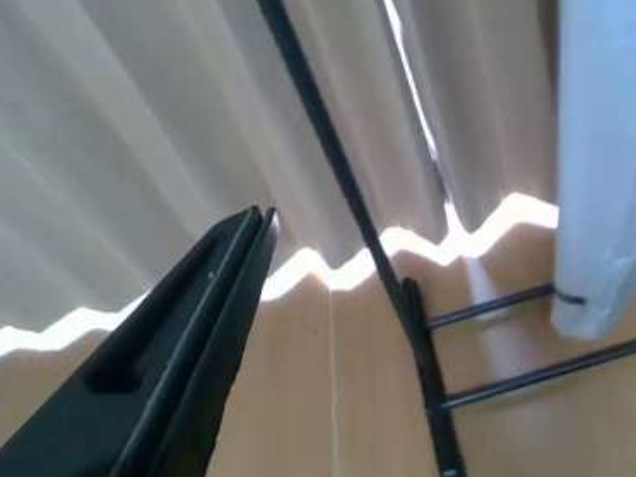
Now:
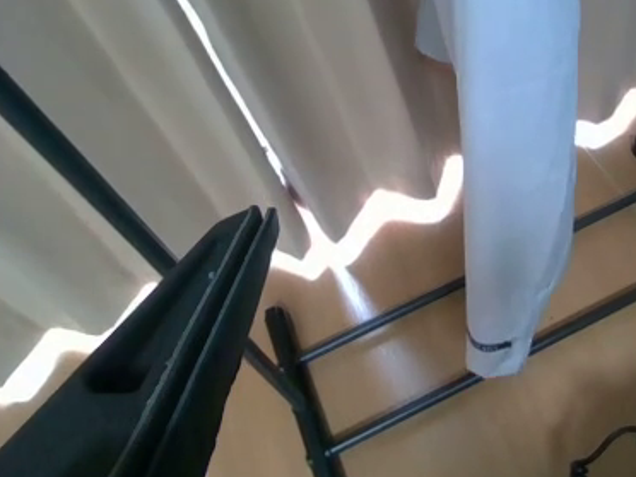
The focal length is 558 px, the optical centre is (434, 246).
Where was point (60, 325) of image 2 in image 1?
hidden
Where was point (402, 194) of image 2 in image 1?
[537, 199]
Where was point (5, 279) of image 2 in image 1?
[207, 221]
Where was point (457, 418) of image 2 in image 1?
[565, 397]
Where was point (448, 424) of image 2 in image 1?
[556, 402]
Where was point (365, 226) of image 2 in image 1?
[498, 223]
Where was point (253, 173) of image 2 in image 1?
[412, 157]
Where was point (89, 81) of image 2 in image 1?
[306, 62]
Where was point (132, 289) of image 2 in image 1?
[295, 248]
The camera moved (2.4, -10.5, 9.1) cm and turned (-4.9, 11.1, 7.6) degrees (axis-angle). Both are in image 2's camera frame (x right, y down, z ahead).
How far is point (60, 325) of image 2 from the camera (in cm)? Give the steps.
Same point in image 1: hidden, so can't triangulate
Depth ≈ 89.0 cm
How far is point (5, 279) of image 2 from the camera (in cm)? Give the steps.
Same point in image 1: (207, 221)
Lens distortion: small
Corrected for the turn = (207, 221) rotated by (4.9, -11.1, -7.6) degrees = (62, 209)
Disparity in y = 209 - 279 = -70 px
Pixels from centre = 209 - 246 = -37 px
Depth = (focal length × move down - pixels from centre × move ahead) / disparity = (558 × (-10.5) - (-37) × 9.1) / (-70) = (-5859 - (-336.7)) / (-70) = -5522.3 / (-70) = 78.9 cm
